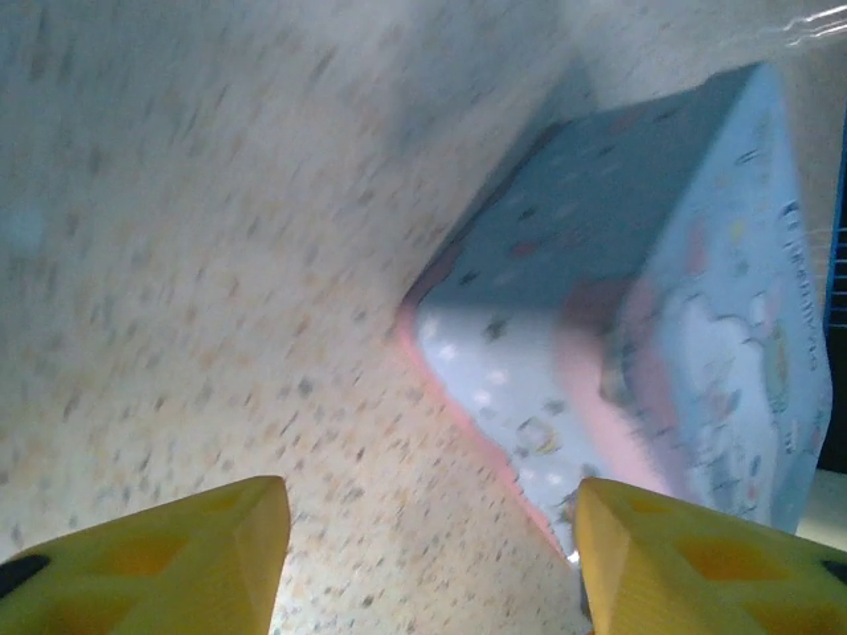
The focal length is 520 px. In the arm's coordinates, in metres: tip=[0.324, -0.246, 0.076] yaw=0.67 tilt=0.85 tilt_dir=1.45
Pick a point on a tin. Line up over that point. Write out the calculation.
Tin: at (635, 303)
Spot straight below the gripper: (284, 460)
Error right in the image ≈ 0.045 m
Error up in the image ≈ 0.039 m
Image right, in the arm's axes = (cos(yaw), sin(yaw)) = (cos(0.67), sin(0.67)) = (0.784, 0.621)
Image up, in the arm's axes = (-sin(yaw), cos(yaw)) = (-0.621, 0.784)
Move = error right · image right + error up · image up = 0.045 · (0.784, 0.621) + 0.039 · (-0.621, 0.784) = (0.011, 0.059) m
New position = tip + move = (0.324, -0.246) + (0.011, 0.059) = (0.335, -0.187) m
Length of the move = √(0.011² + 0.059²) = 0.060 m
Lined up already (within 0.02 m)? 0.060 ≥ 0.02, so no
